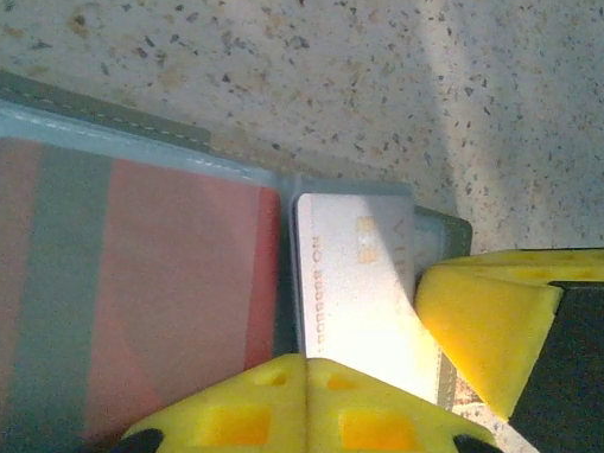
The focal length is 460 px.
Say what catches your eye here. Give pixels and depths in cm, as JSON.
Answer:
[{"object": "white card", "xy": [354, 288], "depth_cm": 11.7}]

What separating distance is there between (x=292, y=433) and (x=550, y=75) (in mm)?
186

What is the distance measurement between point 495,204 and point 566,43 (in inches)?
3.42

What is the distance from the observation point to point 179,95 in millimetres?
103

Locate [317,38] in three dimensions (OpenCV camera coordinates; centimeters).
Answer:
(0.4, -5.1, 12.3)

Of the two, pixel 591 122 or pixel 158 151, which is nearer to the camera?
pixel 158 151

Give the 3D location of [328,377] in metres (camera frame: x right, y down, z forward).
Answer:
(0.005, 0.026, 0.081)

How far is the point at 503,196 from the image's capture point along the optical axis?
0.568 feet

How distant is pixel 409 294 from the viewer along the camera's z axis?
0.133 meters

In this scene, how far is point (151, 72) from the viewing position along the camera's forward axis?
99mm

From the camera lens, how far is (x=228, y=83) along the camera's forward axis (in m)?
0.110

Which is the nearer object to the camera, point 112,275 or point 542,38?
point 112,275

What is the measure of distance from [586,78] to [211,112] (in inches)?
7.26

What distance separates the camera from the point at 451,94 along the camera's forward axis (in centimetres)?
15.5

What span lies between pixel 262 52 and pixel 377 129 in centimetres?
4.2

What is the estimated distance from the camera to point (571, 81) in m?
0.198

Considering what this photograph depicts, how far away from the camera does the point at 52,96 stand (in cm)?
8.9

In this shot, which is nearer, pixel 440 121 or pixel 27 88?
pixel 27 88
